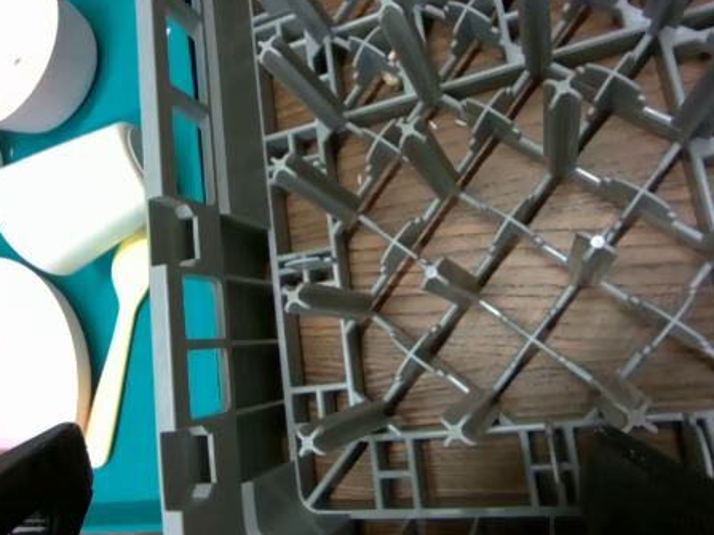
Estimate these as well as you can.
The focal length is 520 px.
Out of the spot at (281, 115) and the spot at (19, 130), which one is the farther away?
the spot at (19, 130)
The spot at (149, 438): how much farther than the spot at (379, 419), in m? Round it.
0.08m
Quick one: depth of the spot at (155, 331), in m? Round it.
0.20m
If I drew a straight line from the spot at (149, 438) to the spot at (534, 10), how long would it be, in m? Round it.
0.31m
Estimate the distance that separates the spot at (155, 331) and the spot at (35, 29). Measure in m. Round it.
0.32m
